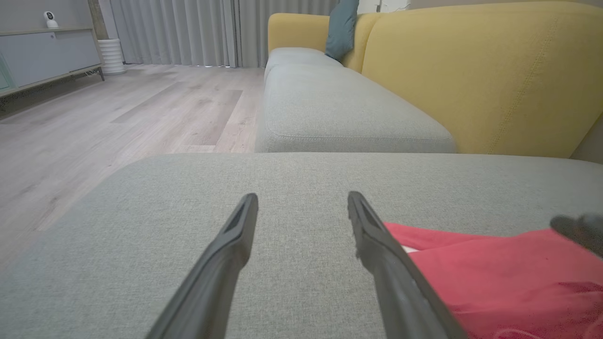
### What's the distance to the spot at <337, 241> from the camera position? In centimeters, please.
23.9 centimeters

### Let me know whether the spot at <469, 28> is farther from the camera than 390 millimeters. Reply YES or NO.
YES

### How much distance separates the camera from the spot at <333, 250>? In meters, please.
0.230 meters

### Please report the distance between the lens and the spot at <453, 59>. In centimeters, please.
70.1 centimeters

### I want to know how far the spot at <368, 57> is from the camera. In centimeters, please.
138.4 centimeters

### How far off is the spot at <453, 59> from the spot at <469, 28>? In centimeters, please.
8.6 centimeters

